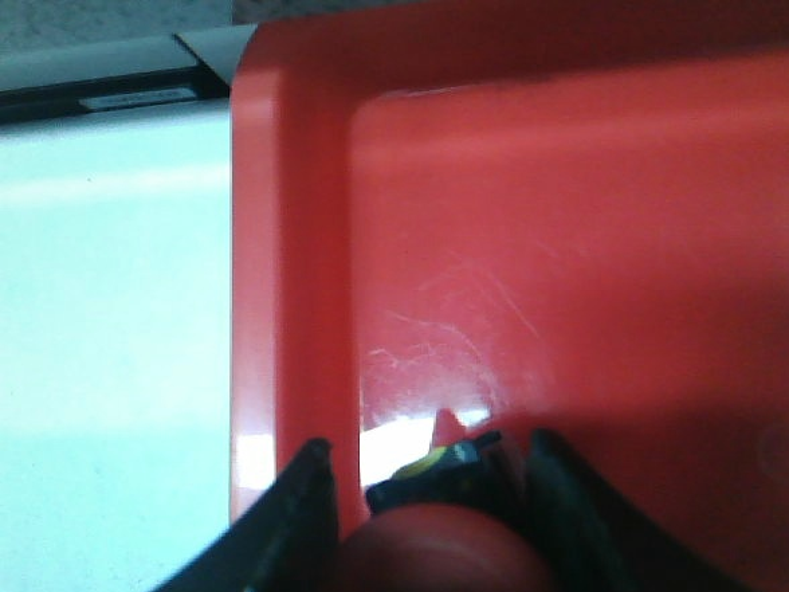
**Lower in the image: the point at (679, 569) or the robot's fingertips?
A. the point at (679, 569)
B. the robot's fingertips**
A

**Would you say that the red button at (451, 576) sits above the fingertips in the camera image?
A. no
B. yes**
A

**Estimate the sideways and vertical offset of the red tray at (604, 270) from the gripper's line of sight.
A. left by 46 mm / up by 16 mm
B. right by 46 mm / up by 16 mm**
B

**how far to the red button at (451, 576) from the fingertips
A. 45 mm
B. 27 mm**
B

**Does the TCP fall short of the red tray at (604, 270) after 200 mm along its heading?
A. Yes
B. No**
B

